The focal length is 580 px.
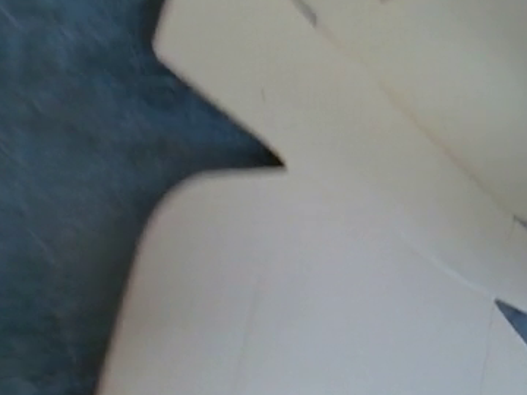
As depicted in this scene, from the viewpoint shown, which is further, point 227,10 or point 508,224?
point 508,224

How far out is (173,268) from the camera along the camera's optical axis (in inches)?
5.15

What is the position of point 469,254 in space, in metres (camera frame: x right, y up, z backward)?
(0.082, -0.022, -0.226)

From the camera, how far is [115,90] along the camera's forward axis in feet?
0.409

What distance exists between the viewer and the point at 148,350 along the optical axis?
0.125m

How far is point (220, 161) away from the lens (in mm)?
143

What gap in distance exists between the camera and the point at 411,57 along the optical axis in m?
0.168

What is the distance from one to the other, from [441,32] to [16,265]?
12.0 cm

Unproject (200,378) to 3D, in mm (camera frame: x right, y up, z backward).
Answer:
(-15, -43, -134)

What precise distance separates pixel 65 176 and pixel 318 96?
7.6 centimetres

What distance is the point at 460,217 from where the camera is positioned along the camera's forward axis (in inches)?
8.75

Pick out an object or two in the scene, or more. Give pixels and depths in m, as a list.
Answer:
- sheet (305, 323): 0.159 m

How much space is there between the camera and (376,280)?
0.603 ft

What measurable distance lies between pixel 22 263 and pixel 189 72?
0.055 m

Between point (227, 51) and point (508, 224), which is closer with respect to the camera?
point (227, 51)

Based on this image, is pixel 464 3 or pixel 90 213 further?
pixel 464 3

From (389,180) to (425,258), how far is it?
0.036m

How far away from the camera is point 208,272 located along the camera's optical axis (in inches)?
5.42
